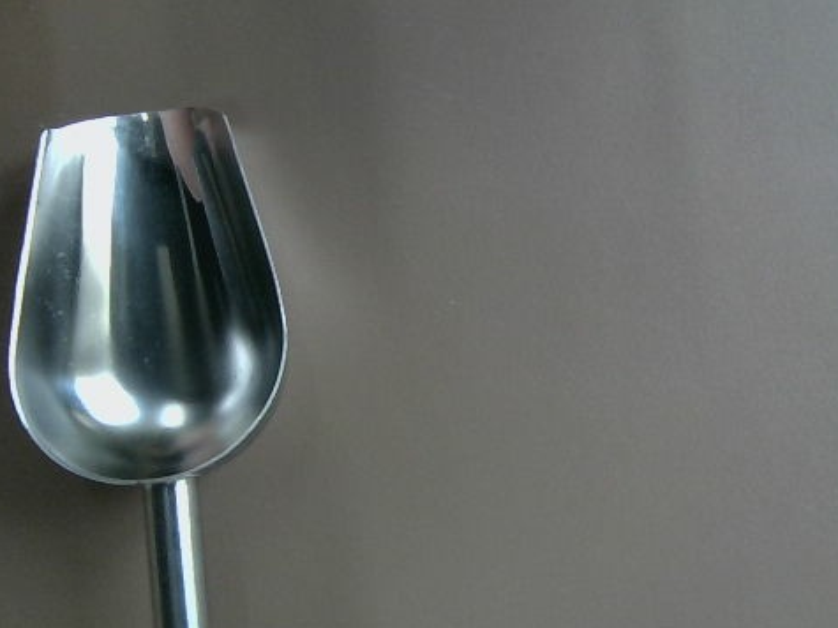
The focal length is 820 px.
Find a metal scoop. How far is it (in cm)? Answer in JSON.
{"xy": [145, 313], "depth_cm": 30.9}
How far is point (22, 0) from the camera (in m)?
0.322
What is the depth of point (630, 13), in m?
0.336
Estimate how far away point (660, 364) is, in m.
0.339
